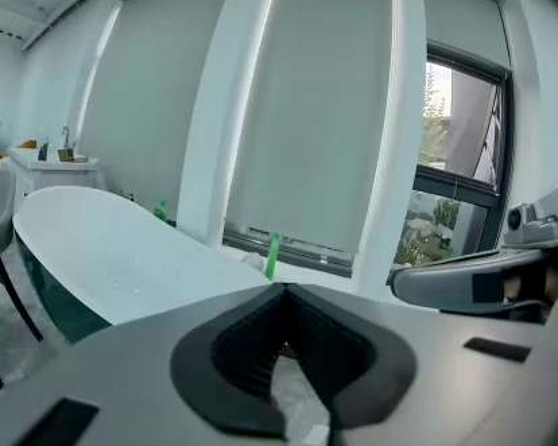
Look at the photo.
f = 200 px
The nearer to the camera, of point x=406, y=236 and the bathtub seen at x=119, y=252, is the bathtub seen at x=119, y=252.
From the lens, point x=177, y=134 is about 111.6 centimeters away.
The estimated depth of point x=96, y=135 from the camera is 127.8 centimeters.
